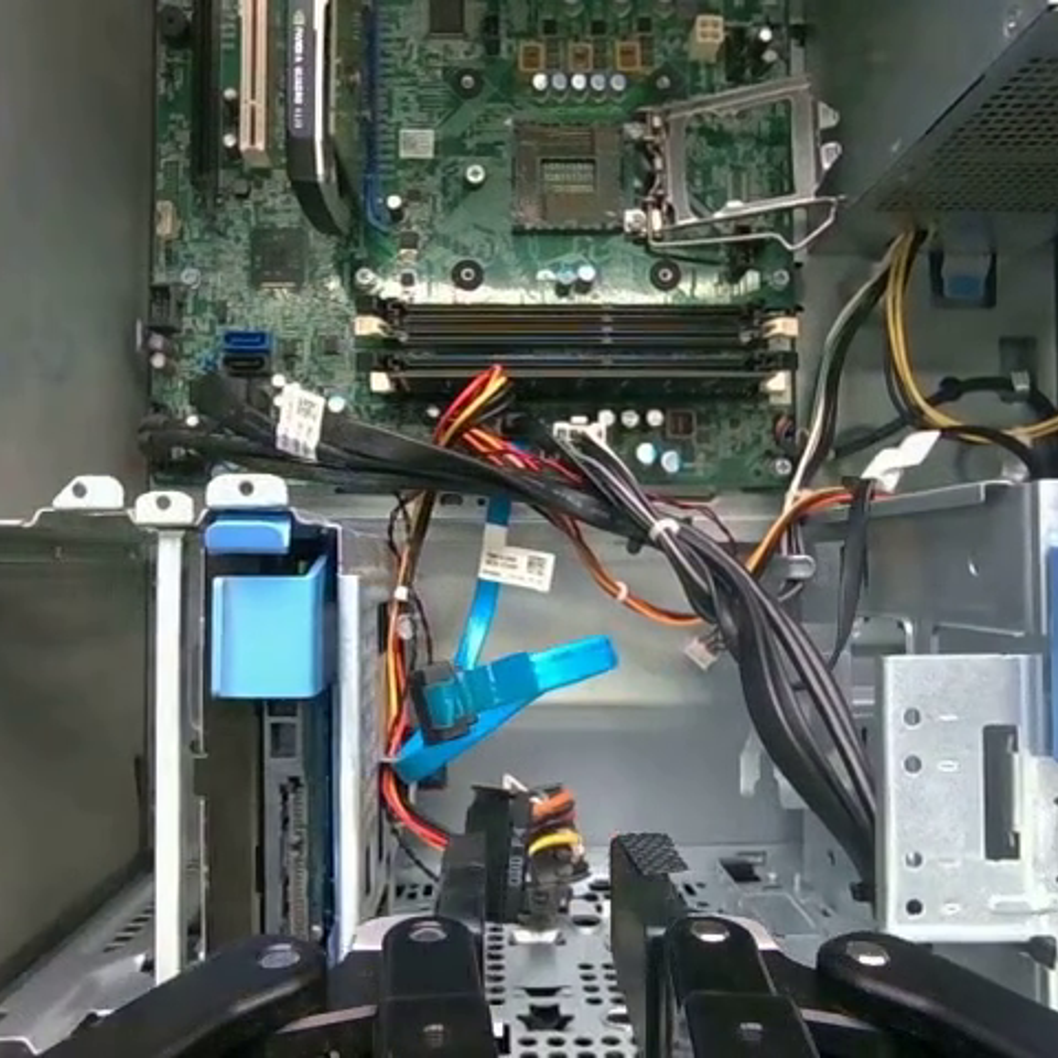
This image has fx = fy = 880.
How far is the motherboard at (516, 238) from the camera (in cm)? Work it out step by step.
Actual size ≈ 24.1 cm
Edge pixels: (155, 223), (796, 250)
Apparent size = sqrt((796 - 155)^2 + (250 - 223)^2) = 642 px
Distance from the camera = focal length * actual size / apparent size = 880 * 24.1 / 642 = 33.0 cm
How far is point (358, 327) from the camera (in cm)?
31.1
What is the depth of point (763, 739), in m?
0.22
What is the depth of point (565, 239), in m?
0.33
